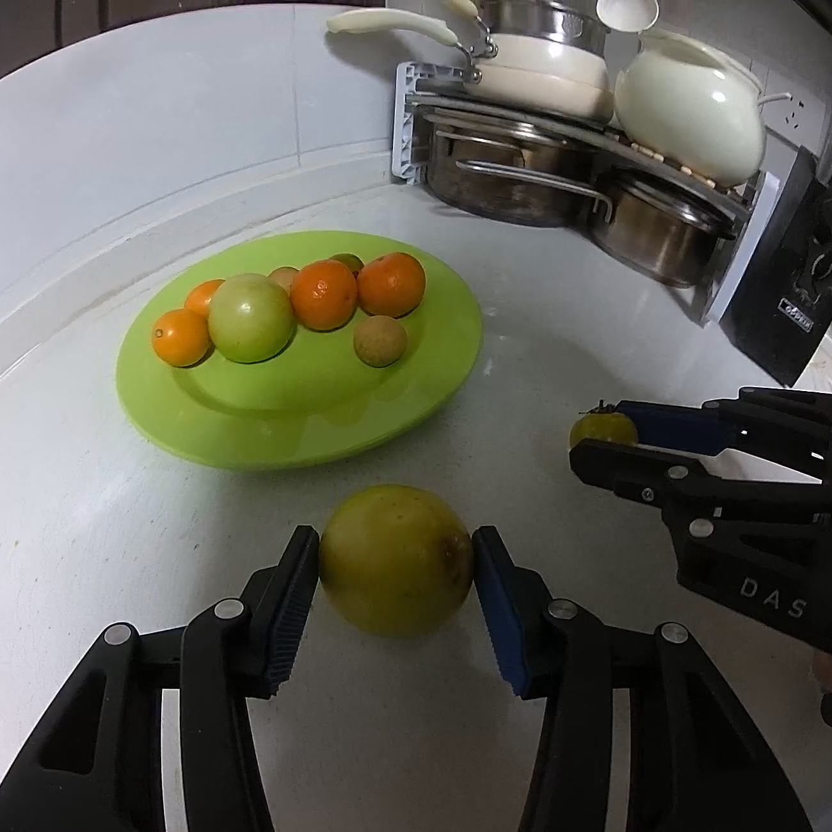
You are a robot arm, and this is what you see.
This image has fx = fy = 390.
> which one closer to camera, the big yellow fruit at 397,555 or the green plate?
That's the big yellow fruit.
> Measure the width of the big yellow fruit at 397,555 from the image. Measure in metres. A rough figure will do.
Best guess: 0.04 meters.
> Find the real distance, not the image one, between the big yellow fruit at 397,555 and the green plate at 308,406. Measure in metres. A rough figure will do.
Close to 0.11 meters.
